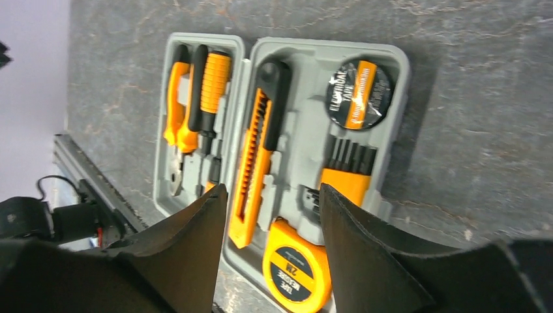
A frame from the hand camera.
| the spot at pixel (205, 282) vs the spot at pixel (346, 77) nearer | spot at pixel (205, 282) |
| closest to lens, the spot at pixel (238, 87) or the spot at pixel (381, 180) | spot at pixel (381, 180) |
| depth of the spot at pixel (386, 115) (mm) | 168 |
